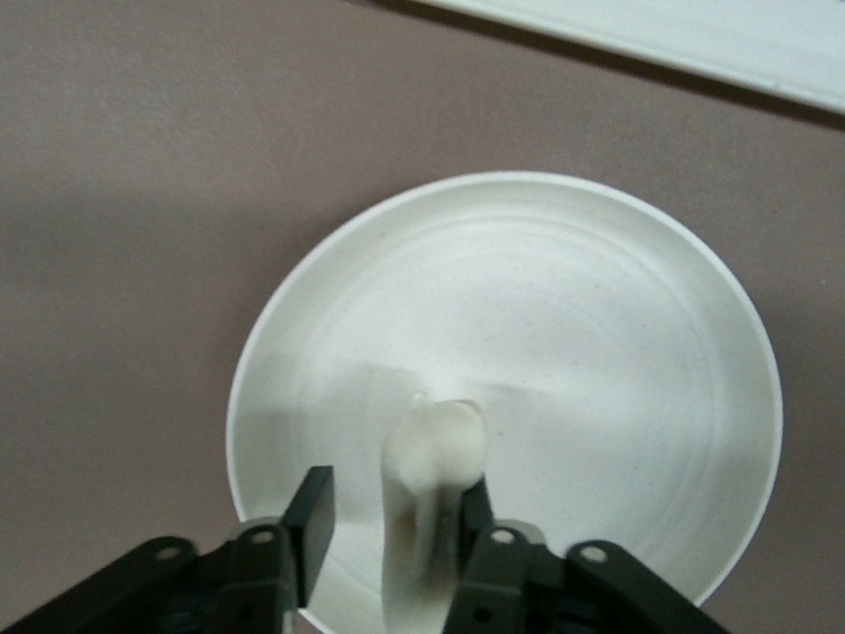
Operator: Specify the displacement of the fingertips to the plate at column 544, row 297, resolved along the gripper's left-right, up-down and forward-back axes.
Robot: 2.1 inches to the right, 2.7 inches up and 1.2 inches forward, relative to the hand.
